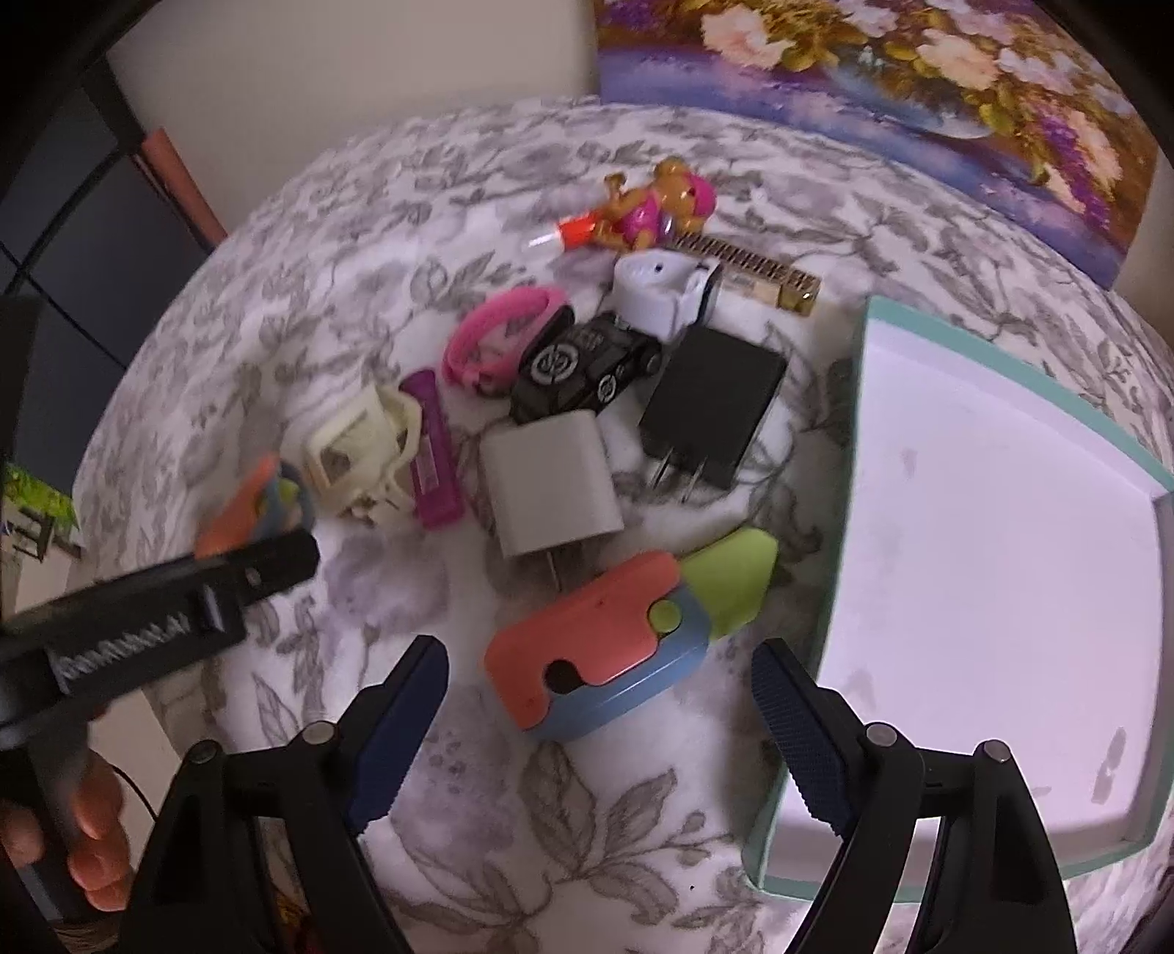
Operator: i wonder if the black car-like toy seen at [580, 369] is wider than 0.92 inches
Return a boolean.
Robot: true
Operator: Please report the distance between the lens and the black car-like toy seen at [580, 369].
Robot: Approximately 16.3 centimeters.
